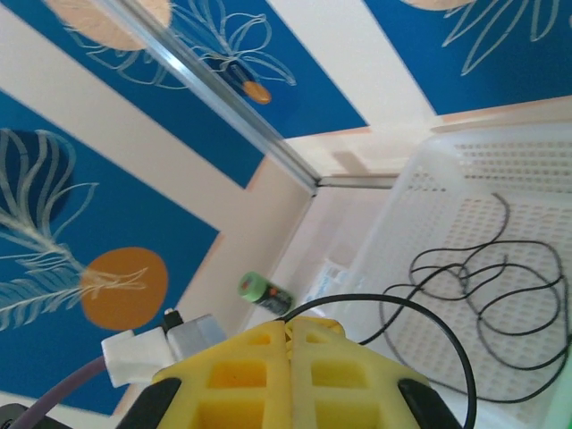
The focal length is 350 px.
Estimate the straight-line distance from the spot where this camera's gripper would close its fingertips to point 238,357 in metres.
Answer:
0.025

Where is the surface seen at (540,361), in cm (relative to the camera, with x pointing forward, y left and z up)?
(36.8, -27.1, -15.6)

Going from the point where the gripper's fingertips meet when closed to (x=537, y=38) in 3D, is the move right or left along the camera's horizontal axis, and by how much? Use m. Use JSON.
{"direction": "right", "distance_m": 0.247}

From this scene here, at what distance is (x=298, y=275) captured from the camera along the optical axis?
0.714 m

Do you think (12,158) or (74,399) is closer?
(12,158)

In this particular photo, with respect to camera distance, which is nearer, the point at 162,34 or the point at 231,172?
the point at 162,34

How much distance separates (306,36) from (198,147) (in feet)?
1.094

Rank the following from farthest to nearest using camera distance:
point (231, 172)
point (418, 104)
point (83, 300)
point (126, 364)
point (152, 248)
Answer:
point (231, 172)
point (152, 248)
point (83, 300)
point (418, 104)
point (126, 364)

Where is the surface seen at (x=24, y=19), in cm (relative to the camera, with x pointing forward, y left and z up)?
(54.3, 40.4, 30.4)

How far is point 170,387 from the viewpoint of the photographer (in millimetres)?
61

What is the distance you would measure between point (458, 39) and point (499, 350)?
0.353 m

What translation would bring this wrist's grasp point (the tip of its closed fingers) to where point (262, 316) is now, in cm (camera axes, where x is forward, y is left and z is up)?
(63.0, 4.7, -17.7)

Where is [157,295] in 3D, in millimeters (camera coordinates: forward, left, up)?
(698, 252, -161)

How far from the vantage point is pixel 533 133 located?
0.409m

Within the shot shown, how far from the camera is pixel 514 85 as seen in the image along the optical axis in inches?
15.64

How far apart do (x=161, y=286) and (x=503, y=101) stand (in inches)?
25.50

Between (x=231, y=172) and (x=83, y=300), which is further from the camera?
(x=231, y=172)

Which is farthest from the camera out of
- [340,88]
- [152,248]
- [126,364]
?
[152,248]

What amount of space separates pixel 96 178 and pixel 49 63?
197 millimetres

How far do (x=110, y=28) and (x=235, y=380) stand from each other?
711mm

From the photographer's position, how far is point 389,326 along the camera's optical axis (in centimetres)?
50.7

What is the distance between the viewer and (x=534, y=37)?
34.2 cm

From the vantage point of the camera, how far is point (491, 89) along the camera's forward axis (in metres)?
0.417

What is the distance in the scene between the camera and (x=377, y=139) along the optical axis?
2.040 ft

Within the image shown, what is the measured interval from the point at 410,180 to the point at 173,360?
1.443 ft

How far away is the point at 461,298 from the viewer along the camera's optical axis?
0.458 metres

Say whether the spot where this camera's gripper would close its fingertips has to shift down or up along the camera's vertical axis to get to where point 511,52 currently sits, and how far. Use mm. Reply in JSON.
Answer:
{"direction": "up", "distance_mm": 204}
